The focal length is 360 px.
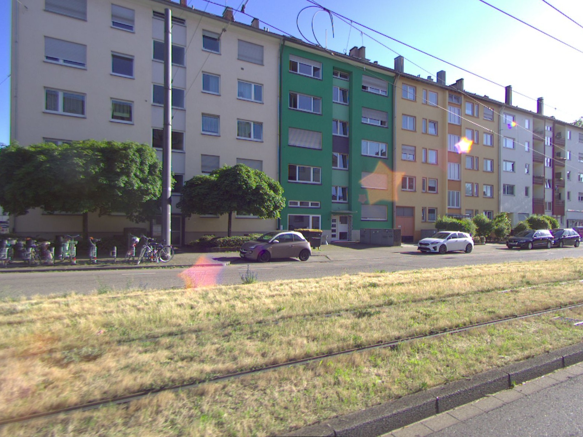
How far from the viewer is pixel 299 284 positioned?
7.88m

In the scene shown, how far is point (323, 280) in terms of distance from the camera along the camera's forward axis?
27.4ft

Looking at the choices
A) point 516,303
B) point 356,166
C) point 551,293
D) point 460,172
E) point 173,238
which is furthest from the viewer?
point 460,172

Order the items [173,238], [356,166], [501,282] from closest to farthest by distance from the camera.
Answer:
[501,282]
[173,238]
[356,166]

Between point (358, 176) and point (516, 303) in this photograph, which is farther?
point (358, 176)

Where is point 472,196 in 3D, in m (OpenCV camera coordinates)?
(20.20, -2.35, 39.03)

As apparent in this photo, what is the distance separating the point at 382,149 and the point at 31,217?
88.9 ft

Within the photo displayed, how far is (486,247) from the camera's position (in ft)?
88.4

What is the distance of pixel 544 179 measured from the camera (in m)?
46.7

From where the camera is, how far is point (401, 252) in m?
22.1

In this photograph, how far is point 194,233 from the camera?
25.1 metres

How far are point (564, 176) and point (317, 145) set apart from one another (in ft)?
134

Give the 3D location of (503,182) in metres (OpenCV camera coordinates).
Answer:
(25.52, -4.16, 41.90)

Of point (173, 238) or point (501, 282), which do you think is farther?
point (173, 238)

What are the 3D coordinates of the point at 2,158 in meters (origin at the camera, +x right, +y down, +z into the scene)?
(-12.28, -2.47, 16.02)

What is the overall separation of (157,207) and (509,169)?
40.7 m

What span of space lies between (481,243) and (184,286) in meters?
29.0

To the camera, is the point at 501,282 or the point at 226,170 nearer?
the point at 501,282

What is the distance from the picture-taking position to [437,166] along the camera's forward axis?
3642 centimetres

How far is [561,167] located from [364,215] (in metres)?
35.6

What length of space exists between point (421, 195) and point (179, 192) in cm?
2372

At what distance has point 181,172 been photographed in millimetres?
24862

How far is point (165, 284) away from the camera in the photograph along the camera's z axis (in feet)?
30.8
